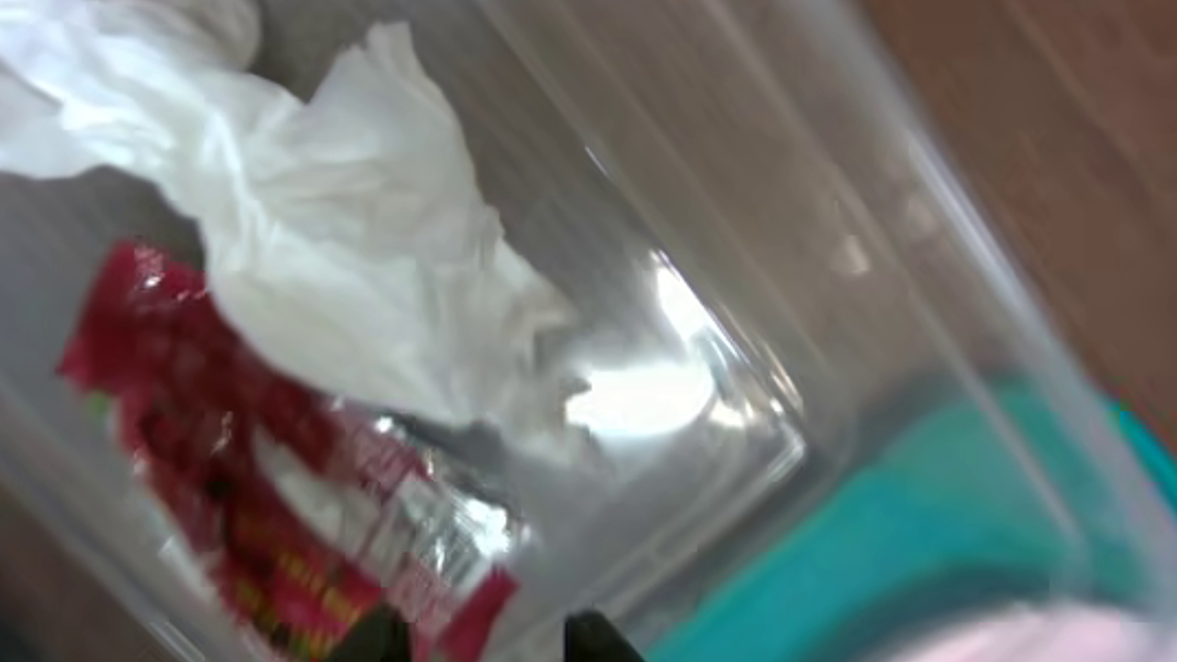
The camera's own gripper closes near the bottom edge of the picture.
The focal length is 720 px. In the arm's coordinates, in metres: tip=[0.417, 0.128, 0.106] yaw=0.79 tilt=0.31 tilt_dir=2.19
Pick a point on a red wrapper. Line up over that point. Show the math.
Red wrapper: at (258, 517)
Going straight down, the gripper lands at: (464, 454)
Offset right in the picture ≈ -0.053 m
Offset up in the picture ≈ -0.012 m
Picture right, in the arm's axes = (cos(yaw), sin(yaw)) = (cos(0.79), sin(0.79)) = (0.704, 0.710)
Picture up, in the arm's axes = (-sin(yaw), cos(yaw)) = (-0.710, 0.704)
Move = offset right * picture right + offset up * picture up = -0.053 * (0.704, 0.710) + (-0.012) * (-0.710, 0.704) = (-0.029, -0.046) m
Goal = tip + move = (0.417, 0.128) + (-0.029, -0.046) = (0.388, 0.082) m
Length of the move = sqrt((-0.029)^2 + (-0.046)^2) = 0.054 m
Already lined up (within 0.02 m)? 0.054 >= 0.02, so no
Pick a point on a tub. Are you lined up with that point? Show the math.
Tub: at (839, 251)
Going straight down, the gripper lands at: (464, 454)
Offset right in the picture ≈ 0.106 m
Offset up in the picture ≈ 0.057 m
Picture right, in the arm's axes = (cos(yaw), sin(yaw)) = (cos(0.79), sin(0.79)) = (0.704, 0.710)
Picture up, in the arm's axes = (-sin(yaw), cos(yaw)) = (-0.710, 0.704)
Move = offset right * picture right + offset up * picture up = 0.106 * (0.704, 0.710) + 0.057 * (-0.710, 0.704) = (0.034, 0.115) m
Goal = tip + move = (0.417, 0.128) + (0.034, 0.115) = (0.451, 0.243) m
Length of the move = sqrt(0.034^2 + 0.115^2) = 0.120 m
Lined up (within 0.02 m)? 0.120 >= 0.02, so no
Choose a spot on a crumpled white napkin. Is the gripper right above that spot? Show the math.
Crumpled white napkin: at (353, 251)
Going straight down, the gripper lands at: (464, 454)
Offset right in the picture ≈ -0.026 m
Offset up in the picture ≈ 0.055 m
Picture right, in the arm's axes = (cos(yaw), sin(yaw)) = (cos(0.79), sin(0.79)) = (0.704, 0.710)
Picture up, in the arm's axes = (-sin(yaw), cos(yaw)) = (-0.710, 0.704)
Move = offset right * picture right + offset up * picture up = -0.026 * (0.704, 0.710) + 0.055 * (-0.710, 0.704) = (-0.057, 0.020) m
Goal = tip + move = (0.417, 0.128) + (-0.057, 0.020) = (0.360, 0.148) m
Length of the move = sqrt((-0.057)^2 + 0.020^2) = 0.060 m
Lined up (within 0.02 m)? 0.060 >= 0.02, so no
